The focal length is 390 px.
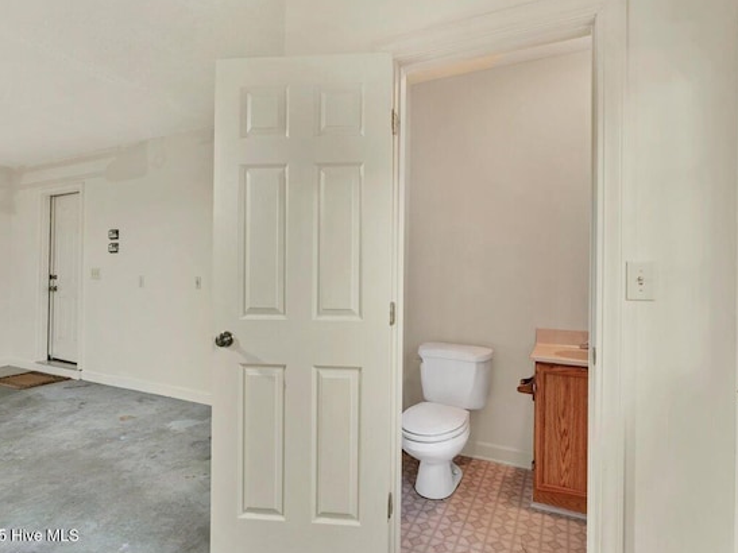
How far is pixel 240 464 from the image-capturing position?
1.48 meters

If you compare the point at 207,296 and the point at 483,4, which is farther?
the point at 207,296

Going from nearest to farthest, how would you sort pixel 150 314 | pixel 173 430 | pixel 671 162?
pixel 671 162 < pixel 173 430 < pixel 150 314

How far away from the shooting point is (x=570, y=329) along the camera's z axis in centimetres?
219

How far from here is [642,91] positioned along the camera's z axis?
1096mm

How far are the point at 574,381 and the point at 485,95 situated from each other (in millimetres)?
1774

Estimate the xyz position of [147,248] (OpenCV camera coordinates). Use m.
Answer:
(-2.05, -0.26, 3.72)

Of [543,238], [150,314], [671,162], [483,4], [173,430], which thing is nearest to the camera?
[671,162]

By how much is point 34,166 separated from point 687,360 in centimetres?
598

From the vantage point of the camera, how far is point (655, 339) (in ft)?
3.57

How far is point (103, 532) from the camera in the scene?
5.83ft

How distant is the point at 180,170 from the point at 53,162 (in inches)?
77.7

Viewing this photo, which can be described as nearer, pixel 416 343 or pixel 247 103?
pixel 247 103

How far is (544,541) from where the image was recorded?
5.51 ft

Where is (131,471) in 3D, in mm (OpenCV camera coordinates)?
(-1359, 1121, 2316)

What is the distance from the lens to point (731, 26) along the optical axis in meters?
1.01

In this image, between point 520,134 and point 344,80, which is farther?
point 520,134

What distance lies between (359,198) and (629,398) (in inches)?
41.9

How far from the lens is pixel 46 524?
1.83 meters

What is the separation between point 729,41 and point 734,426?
1.05m

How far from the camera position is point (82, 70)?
2.43m

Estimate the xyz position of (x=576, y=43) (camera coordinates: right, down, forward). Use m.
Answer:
(1.15, -1.28, 2.08)

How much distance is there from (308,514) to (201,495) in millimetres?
936
